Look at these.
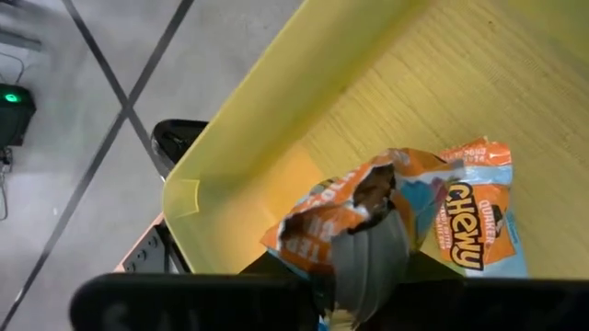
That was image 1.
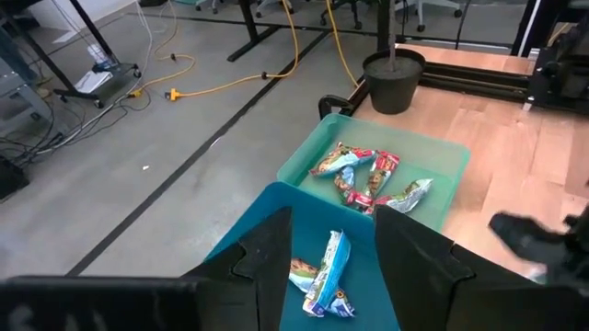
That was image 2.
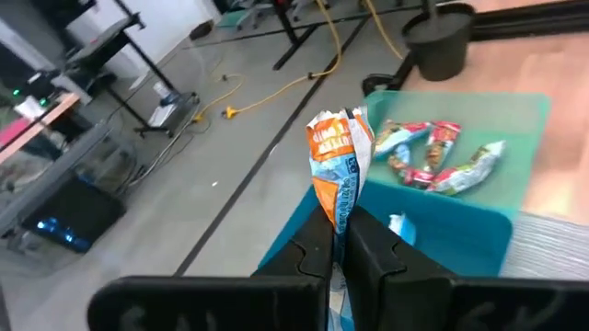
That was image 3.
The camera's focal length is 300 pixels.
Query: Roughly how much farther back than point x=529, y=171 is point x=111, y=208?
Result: 84.3 inches
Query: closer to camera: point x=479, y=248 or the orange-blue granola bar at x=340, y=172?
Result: the orange-blue granola bar at x=340, y=172
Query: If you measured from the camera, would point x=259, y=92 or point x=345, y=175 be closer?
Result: point x=345, y=175
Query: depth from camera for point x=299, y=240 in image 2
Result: 18.6 inches
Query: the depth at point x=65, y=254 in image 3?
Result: 97.1 inches
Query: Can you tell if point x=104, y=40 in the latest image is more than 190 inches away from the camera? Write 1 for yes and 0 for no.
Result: 0
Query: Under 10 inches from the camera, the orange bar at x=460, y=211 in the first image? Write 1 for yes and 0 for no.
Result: 1
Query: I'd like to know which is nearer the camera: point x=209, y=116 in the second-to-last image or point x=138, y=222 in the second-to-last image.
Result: point x=138, y=222 in the second-to-last image
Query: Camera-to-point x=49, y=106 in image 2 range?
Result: 104.9 inches
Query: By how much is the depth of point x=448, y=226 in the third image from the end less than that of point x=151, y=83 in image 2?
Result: 108.5 inches
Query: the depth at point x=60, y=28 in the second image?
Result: 155.8 inches
